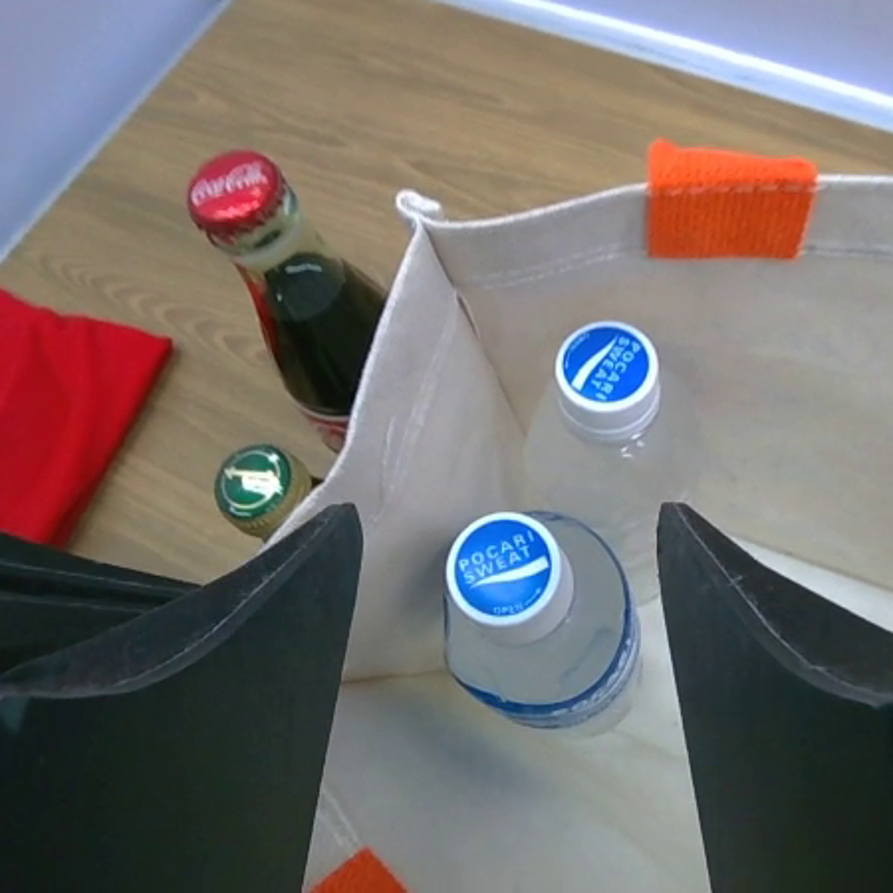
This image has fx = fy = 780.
Question: Work out which of the Coca-Cola bottle at x=318, y=306 and the Pocari Sweat bottle at x=542, y=636 is closer to the camera. Reply in plain English.
Answer: Closer: the Pocari Sweat bottle

Question: Give me the range from the camera to the blue label at x=604, y=362. Reply in plain English.
Answer: About 0.225 m from the camera.

Question: how wide the blue label at x=604, y=362 is? Reply in plain English.
Answer: The blue label at x=604, y=362: about 0.024 m.

